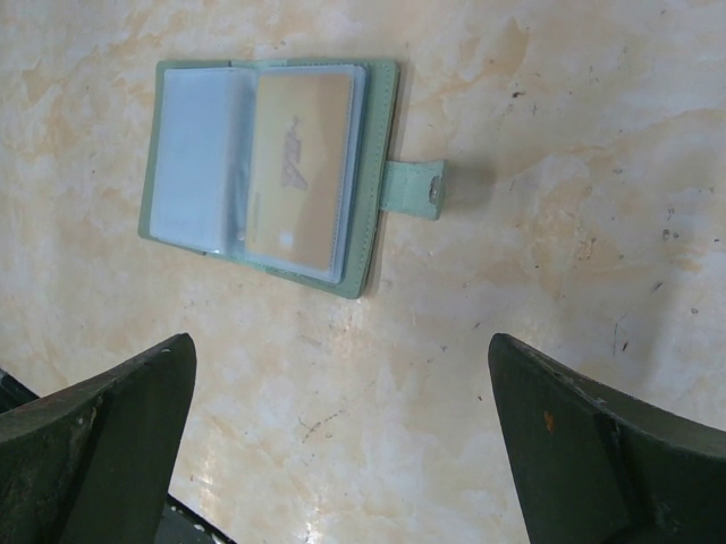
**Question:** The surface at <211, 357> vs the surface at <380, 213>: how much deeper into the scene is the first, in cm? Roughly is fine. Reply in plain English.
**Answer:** By about 6 cm.

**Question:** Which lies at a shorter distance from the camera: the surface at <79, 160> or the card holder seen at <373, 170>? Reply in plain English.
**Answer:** The card holder seen at <373, 170>.

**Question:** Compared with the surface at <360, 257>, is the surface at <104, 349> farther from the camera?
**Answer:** yes

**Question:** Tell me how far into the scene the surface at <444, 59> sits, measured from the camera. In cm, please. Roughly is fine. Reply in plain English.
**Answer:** 20 cm, roughly.

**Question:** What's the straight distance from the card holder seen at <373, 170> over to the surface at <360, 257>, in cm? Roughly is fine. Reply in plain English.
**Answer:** About 4 cm, straight-line.

